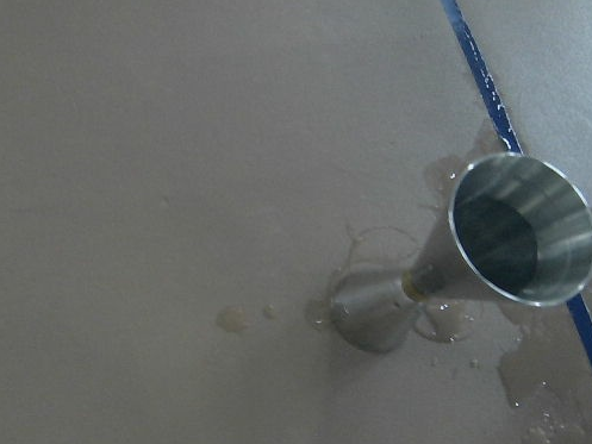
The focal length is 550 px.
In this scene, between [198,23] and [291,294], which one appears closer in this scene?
[291,294]

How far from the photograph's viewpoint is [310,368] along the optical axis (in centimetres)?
25.2

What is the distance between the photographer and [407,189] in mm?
298

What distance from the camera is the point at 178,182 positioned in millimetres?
270

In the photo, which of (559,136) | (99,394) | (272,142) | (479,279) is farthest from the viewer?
(559,136)

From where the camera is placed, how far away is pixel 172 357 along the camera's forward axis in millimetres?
240

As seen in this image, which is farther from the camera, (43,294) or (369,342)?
(369,342)

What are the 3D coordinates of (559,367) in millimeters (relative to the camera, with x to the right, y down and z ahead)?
(132, 73, 282)

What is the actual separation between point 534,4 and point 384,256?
0.21 m

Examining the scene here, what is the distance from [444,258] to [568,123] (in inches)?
8.46

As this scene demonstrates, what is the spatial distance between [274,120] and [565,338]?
0.613 feet

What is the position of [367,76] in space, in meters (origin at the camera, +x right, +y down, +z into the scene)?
(0.040, -0.082, 0.319)

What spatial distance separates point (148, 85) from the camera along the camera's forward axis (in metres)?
0.28

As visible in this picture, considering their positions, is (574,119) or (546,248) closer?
(546,248)

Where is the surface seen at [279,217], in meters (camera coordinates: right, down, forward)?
(-0.008, -0.002, 0.276)

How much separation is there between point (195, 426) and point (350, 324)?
0.09 metres

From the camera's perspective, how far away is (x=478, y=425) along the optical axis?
0.26 metres

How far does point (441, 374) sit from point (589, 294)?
99mm

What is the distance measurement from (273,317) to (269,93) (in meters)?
0.12

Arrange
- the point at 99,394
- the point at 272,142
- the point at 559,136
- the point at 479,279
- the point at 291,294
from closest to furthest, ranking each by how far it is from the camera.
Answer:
the point at 479,279 < the point at 99,394 < the point at 291,294 < the point at 272,142 < the point at 559,136

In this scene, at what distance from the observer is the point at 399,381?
0.853 feet

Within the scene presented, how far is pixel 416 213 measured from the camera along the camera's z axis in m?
0.29

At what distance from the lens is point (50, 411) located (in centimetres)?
22.1
